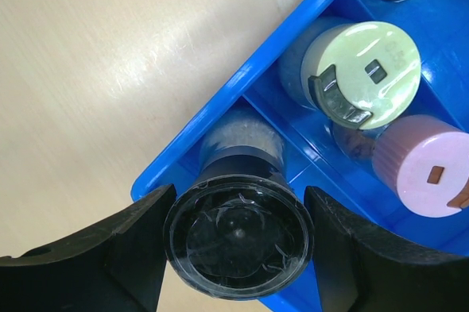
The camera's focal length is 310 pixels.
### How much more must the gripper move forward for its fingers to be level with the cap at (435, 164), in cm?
0.9 cm

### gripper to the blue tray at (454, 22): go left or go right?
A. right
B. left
A.

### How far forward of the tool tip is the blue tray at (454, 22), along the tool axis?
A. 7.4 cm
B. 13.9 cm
B.

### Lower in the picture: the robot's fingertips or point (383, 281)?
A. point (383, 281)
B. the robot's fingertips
A.

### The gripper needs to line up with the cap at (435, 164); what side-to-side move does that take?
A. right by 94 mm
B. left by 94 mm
A.

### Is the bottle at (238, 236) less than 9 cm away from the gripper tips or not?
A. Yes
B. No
A.

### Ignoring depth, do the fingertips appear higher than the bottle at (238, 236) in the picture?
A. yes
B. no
A.

